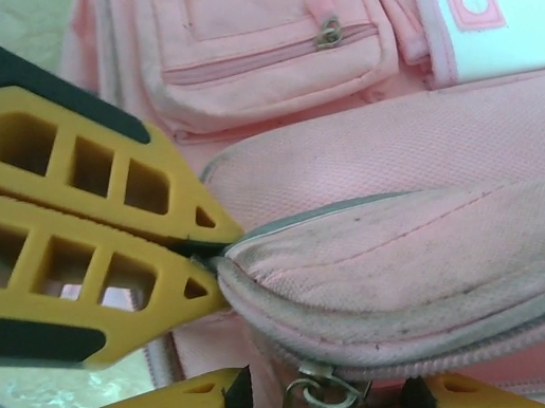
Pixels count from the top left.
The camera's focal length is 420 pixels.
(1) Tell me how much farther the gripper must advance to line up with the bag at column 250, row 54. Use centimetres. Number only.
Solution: 13.5
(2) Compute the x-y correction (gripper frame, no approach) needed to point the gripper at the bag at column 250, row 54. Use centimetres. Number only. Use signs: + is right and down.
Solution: -3.7, -6.2
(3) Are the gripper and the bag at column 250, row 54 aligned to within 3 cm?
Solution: nope
